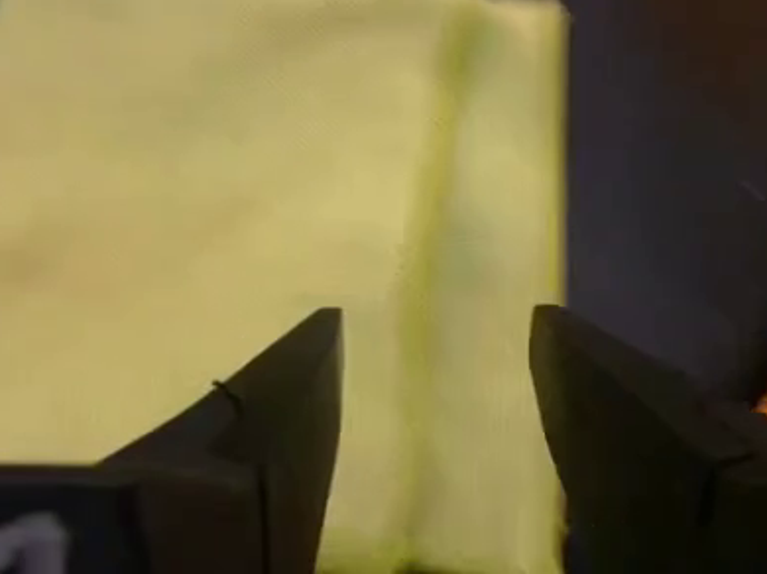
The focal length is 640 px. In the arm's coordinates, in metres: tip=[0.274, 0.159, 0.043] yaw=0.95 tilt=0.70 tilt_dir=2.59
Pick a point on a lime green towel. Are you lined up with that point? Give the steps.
Lime green towel: pixel (235, 150)
Going straight down, the gripper lands at: (428, 369)
Offset right in the picture ~ -0.054 m
Offset up in the picture ~ 0.062 m
Picture right, in the arm's axes = (cos(yaw), sin(yaw)) = (cos(0.95), sin(0.95)) = (0.582, 0.813)
Picture up, in the arm's axes = (-sin(yaw), cos(yaw)) = (-0.813, 0.582)
Move = offset right * picture right + offset up * picture up = -0.054 * (0.582, 0.813) + 0.062 * (-0.813, 0.582) = (-0.082, -0.008) m
Goal = tip + move = (0.274, 0.159) + (-0.082, -0.008) = (0.192, 0.151) m
Length of the move = sqrt((-0.082)**2 + (-0.008)**2) = 0.082 m
Lined up (within 0.02 m)? 0.082 >= 0.02, so no
